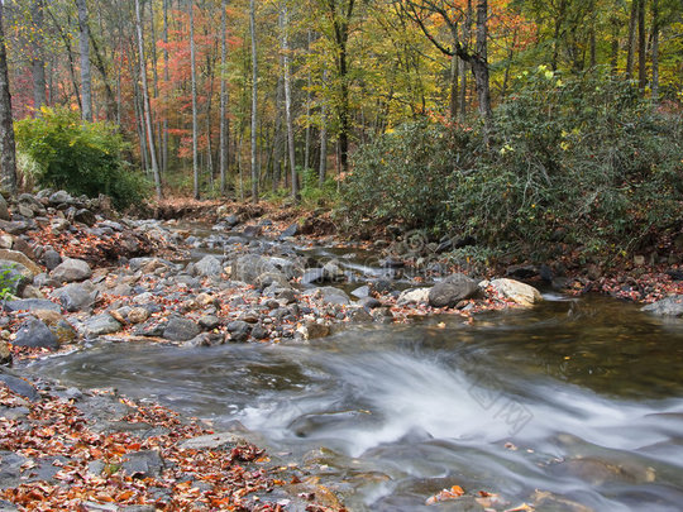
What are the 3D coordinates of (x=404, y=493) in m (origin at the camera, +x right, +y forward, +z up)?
(0.45, 3.54, -1.72)

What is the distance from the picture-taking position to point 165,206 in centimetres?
2453

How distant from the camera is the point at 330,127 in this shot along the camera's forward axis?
19142 millimetres

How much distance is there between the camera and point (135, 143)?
40.9m

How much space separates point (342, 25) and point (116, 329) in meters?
15.6

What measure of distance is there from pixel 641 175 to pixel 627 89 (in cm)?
181

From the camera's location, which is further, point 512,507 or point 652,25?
point 652,25

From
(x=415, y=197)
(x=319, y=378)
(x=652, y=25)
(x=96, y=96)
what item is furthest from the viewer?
(x=96, y=96)

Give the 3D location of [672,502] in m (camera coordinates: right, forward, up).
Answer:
(2.44, 3.55, -1.82)

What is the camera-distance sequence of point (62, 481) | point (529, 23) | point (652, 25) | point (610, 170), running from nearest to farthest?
1. point (62, 481)
2. point (610, 170)
3. point (652, 25)
4. point (529, 23)

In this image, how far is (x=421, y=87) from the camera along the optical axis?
20.2 metres

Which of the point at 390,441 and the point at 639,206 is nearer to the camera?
the point at 390,441

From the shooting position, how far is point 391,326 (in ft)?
26.7

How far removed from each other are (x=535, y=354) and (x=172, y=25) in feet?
149

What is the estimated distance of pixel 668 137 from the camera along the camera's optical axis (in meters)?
9.35

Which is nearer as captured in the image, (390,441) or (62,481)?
(62,481)

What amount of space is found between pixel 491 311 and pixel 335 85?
42.9 ft

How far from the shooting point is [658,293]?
8.94 m

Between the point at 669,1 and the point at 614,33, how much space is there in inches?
184

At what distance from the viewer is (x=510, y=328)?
7.90 metres

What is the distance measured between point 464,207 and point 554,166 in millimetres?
2017

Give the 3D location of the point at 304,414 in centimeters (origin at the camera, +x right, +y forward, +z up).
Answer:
(-39, 516, -166)

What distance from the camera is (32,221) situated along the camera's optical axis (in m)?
11.3
